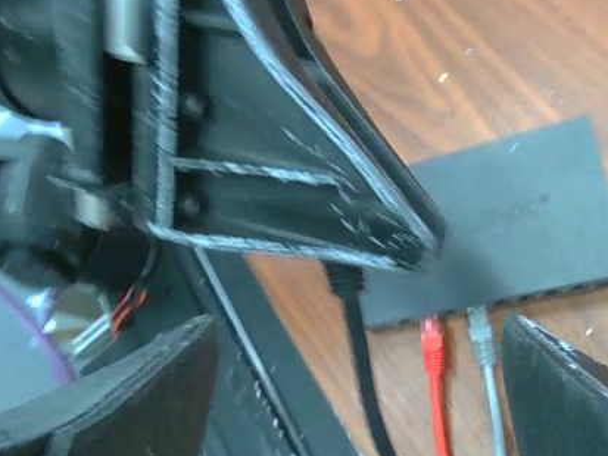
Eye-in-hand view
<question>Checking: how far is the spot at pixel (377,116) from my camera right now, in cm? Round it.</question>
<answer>About 42 cm.</answer>
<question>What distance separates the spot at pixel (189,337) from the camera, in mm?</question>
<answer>It's about 127 mm away.</answer>
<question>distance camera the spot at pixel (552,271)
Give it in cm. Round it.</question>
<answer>Approximately 31 cm.</answer>
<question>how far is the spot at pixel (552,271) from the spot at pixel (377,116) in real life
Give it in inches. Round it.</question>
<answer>That's roughly 7 in.</answer>
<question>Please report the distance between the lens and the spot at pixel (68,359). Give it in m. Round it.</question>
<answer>Looks like 0.48 m.</answer>
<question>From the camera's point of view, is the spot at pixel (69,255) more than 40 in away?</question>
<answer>no</answer>
